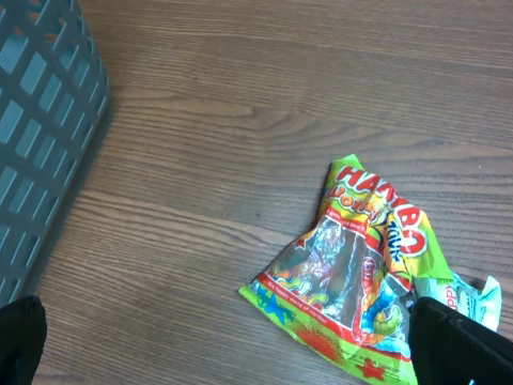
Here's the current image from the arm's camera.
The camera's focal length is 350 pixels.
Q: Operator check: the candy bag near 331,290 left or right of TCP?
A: Right
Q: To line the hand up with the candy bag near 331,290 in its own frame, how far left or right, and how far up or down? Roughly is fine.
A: 8 cm right; 11 cm down
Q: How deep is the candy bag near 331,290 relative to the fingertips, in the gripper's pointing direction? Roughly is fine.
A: 14 cm
